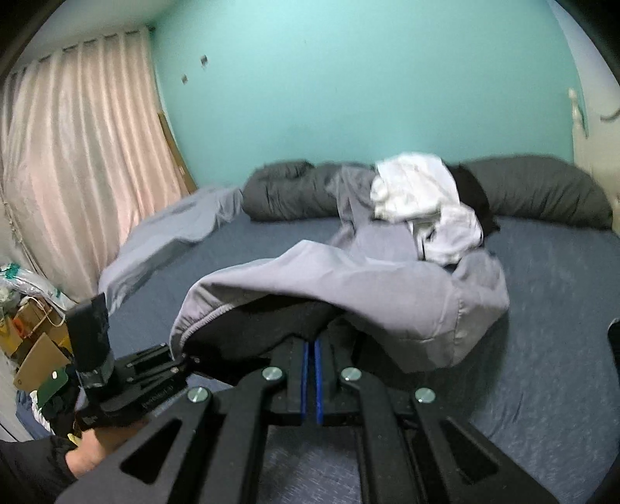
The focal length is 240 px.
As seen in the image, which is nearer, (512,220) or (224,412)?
(224,412)

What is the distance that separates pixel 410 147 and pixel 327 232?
0.642 m

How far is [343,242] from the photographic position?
2.398 feet

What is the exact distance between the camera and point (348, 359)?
0.312 feet

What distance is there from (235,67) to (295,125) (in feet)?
2.045

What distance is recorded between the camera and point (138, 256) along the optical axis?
92.8 centimetres

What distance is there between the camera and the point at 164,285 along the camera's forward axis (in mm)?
863

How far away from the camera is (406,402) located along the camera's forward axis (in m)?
0.071

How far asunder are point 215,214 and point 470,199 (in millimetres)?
1262

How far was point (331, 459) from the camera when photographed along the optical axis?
281 millimetres

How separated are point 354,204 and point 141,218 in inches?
60.99

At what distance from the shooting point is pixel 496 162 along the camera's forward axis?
27.50 inches

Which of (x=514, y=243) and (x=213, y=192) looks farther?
(x=213, y=192)

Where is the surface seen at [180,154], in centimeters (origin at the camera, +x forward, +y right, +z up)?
(169.2, -112.4, 97.7)

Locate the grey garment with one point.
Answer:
[348, 279]

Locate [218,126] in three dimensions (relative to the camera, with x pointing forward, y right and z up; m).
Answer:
(1.412, -0.659, 1.008)

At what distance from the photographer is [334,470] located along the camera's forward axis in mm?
263

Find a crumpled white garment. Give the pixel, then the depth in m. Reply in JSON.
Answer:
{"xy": [419, 193], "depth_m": 0.706}

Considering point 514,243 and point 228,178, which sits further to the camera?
point 228,178
